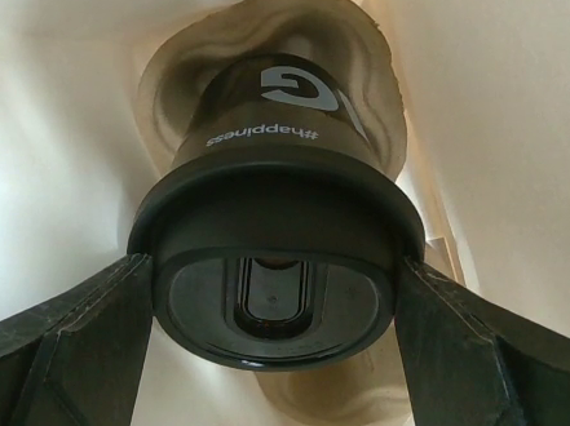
> please estimate depth for the spot at pixel 277,132
0.150 m
> Is it the spot at pixel 557,425 or the spot at pixel 128,391 that's farther from the camera?
the spot at pixel 128,391
> How far from the camera would you say the spot at pixel 303,87 is?
0.186 m
> Please tell me whether the spot at pixel 460,359 or the spot at pixel 406,301 is farther from the camera.
the spot at pixel 406,301
> In this picture, how far from the camera is the spot at pixel 314,97?
0.181 m
> Kindly provide the distance between the spot at pixel 406,301 and the spot at pixel 303,87.
0.090 m
